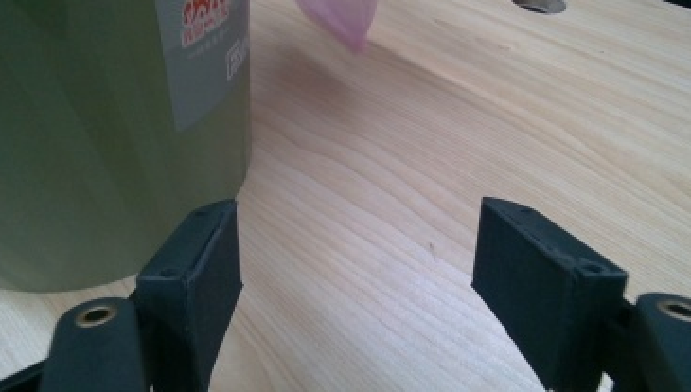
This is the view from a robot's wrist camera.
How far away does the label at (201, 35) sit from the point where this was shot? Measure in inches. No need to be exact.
5 inches, roughly.
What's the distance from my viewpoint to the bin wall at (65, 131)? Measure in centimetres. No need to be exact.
I'd say 11 centimetres.
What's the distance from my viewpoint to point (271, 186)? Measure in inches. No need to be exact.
Roughly 9 inches.
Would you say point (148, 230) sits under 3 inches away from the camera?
no
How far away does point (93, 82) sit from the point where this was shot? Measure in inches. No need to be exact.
4 inches from the camera.
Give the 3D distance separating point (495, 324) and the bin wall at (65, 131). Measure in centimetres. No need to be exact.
That's roughly 17 centimetres.
